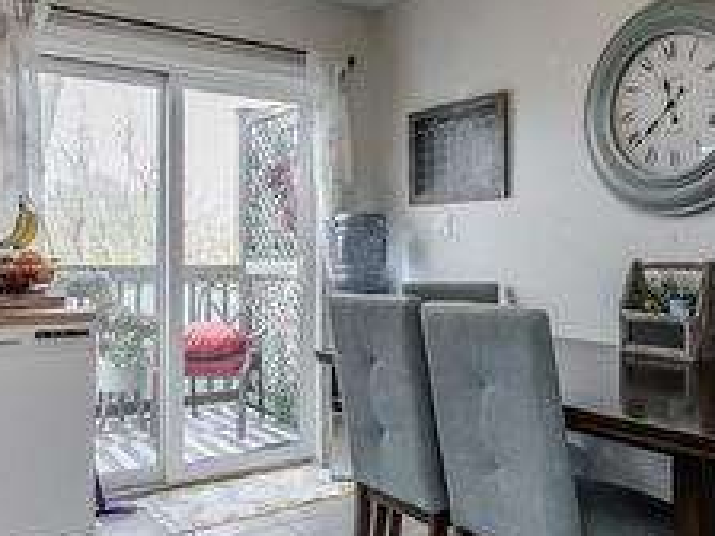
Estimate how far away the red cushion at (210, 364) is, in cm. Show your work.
Opposite edges: (184, 369), (243, 364)
True size ≈ 30.9 cm
Size in pixels = √((243 − 184)² + (369 − 364)²) = 59 px
Focal length ≈ 720 px
Depth = focal length × true size / size in pixels = 720 × 30.9 / 59 = 377.1 cm
